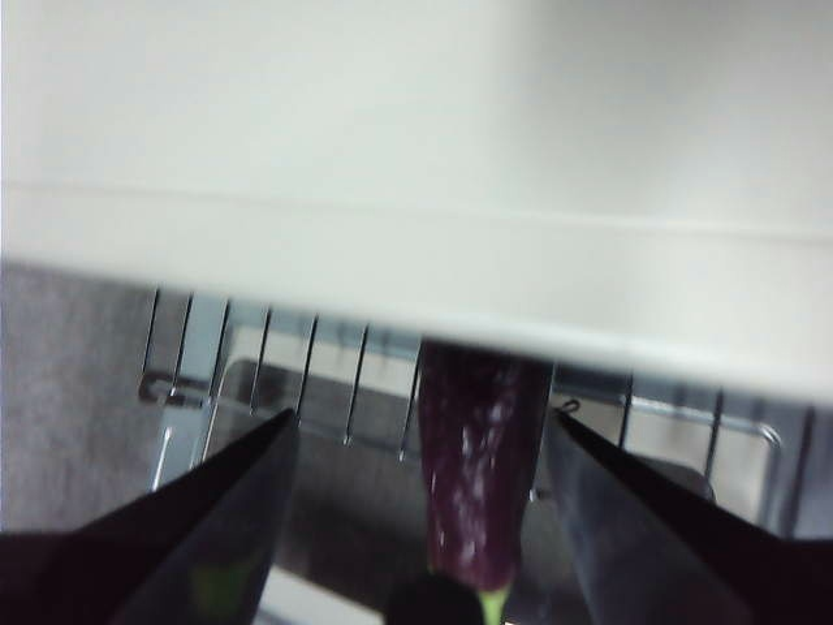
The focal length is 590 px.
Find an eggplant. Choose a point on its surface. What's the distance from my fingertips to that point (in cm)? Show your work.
Where the fingertips would meet: at (426, 423), depth ~ 13.4 cm
Eggplant: at (482, 396), depth ~ 15.0 cm
Forward = object depth - fingertip depth = 15.0 - 13.4 = 1.6 cm
Right of the fingertips ~ 1.4 cm
Down from the fingertips ~ -0.4 cm
Total distance = sqrt(forward**2 + right**2 + down**2) = sqrt(1.6**2 + 1.4**2 + (-0.4)**2) = 2.2 cm
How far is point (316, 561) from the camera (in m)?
0.30
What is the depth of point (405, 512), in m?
0.28
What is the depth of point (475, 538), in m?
0.15
